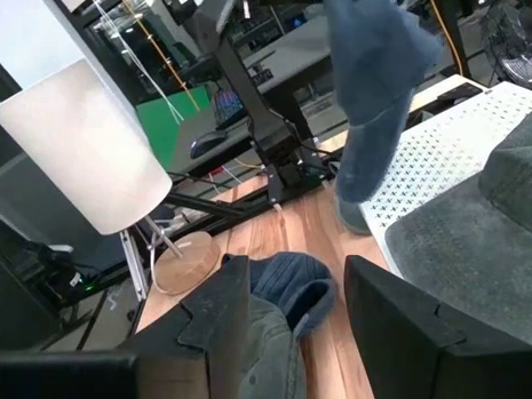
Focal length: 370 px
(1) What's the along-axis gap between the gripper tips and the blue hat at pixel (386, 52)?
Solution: approximately 9.3 in
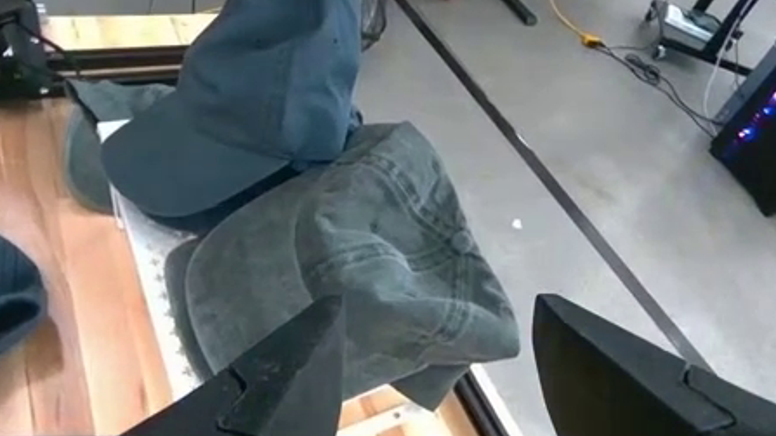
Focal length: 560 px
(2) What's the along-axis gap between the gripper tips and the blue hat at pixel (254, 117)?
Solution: approximately 12.2 in
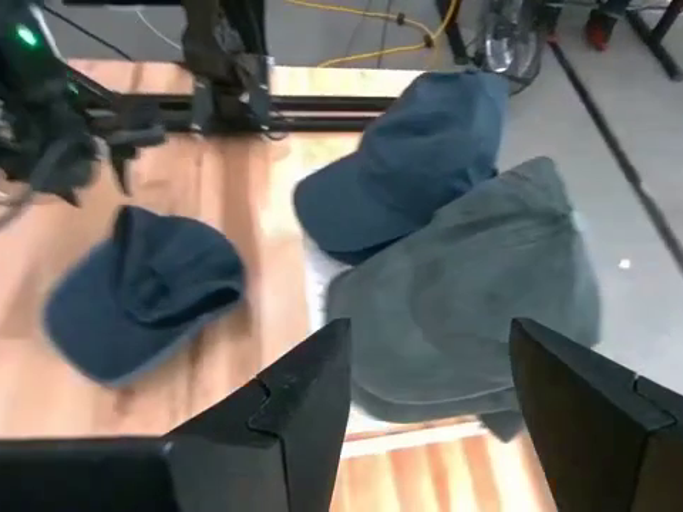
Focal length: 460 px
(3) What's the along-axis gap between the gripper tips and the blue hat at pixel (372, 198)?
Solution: approximately 14.1 in
